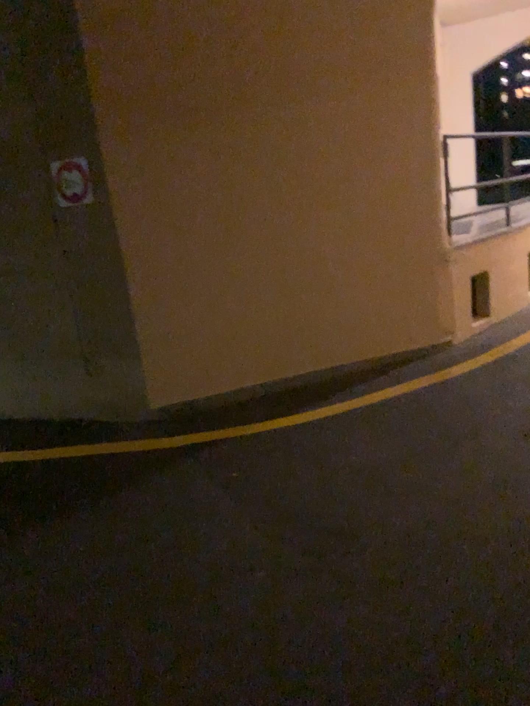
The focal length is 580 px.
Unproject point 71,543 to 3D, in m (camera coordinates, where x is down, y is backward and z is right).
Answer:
(0.96, -2.82, -0.93)

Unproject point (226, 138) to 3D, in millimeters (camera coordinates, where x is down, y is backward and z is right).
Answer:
(-1478, -4156, -266)

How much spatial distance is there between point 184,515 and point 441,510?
1.24m

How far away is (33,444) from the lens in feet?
13.5

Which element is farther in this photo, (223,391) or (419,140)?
(419,140)

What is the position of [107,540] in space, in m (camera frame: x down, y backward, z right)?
(0.94, -2.80, -0.75)

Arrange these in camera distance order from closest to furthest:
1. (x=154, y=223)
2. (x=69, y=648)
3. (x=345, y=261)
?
(x=69, y=648) → (x=154, y=223) → (x=345, y=261)

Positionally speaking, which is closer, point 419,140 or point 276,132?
point 276,132

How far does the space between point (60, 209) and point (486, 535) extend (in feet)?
10.6

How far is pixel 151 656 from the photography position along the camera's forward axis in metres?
2.05

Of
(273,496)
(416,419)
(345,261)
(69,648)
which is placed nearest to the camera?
(69,648)

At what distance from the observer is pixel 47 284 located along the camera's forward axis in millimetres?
4188

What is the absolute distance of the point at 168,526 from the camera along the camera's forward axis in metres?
2.84

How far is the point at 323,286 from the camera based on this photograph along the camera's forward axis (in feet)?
15.4

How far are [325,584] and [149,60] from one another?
3.36 m

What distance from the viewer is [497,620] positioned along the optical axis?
1962 mm

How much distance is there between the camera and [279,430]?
3814mm

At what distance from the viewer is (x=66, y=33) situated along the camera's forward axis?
11.7 feet

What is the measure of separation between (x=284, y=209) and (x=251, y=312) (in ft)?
2.68

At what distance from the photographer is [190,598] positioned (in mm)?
2307

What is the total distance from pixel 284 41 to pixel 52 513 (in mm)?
3511

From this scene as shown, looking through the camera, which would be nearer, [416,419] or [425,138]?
[416,419]

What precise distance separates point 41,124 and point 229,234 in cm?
144
